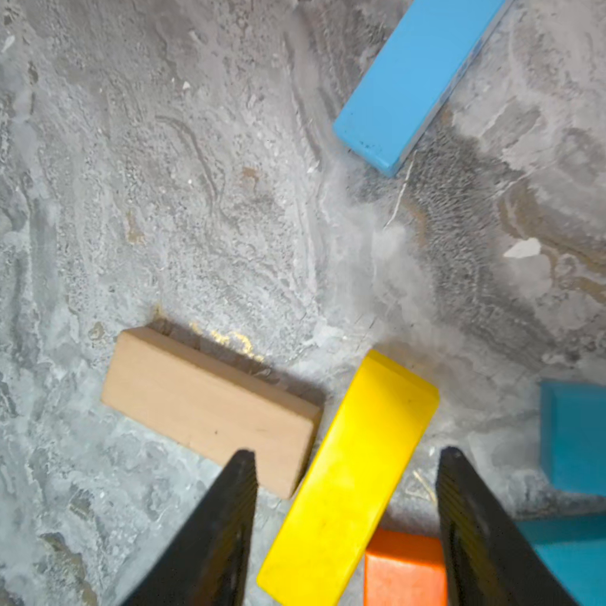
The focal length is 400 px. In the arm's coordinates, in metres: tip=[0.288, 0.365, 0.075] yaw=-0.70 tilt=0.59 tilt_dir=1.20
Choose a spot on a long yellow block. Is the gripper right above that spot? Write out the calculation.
Long yellow block: pixel (375, 433)
Where the gripper would land: (379, 414)
Gap right in the image: about -0.002 m
Gap up in the image: about -0.006 m
Image right, in the arm's axes = (cos(yaw), sin(yaw)) = (cos(-0.70), sin(-0.70)) = (0.765, -0.644)
Image up, in the arm's axes = (-sin(yaw), cos(yaw)) = (0.644, 0.765)
Move = gap right * image right + gap up * image up = -0.002 * (0.765, -0.644) + (-0.006) * (0.644, 0.765) = (-0.005, -0.003) m
Target = tip + move = (0.288, 0.365) + (-0.005, -0.003) = (0.283, 0.362) m
Length of the move = sqrt((-0.005)^2 + (-0.003)^2) = 0.006 m
Lined up (within 0.02 m)? 0.006 < 0.02, so yes
